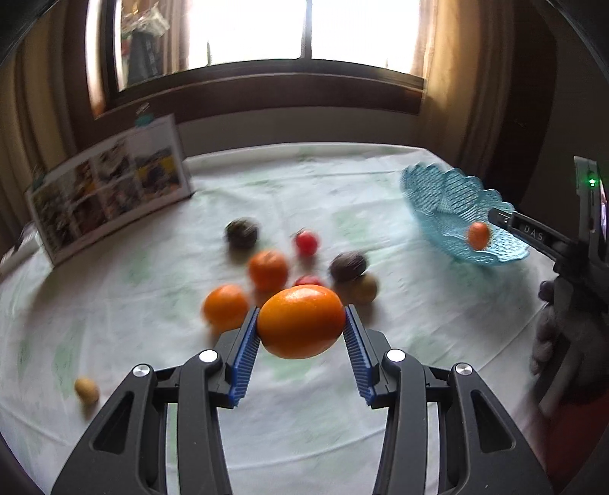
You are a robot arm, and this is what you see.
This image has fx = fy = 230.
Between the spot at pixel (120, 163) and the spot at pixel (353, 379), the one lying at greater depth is the spot at pixel (120, 163).
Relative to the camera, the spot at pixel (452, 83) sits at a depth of 579mm.
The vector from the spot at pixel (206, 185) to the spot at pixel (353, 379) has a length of 358mm.
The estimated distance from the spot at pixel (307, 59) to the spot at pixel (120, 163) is 716mm.
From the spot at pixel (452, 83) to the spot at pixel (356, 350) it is 1007mm.
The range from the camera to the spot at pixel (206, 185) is 366mm.
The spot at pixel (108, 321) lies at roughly 180mm from the camera.
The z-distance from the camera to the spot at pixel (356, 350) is 85mm.
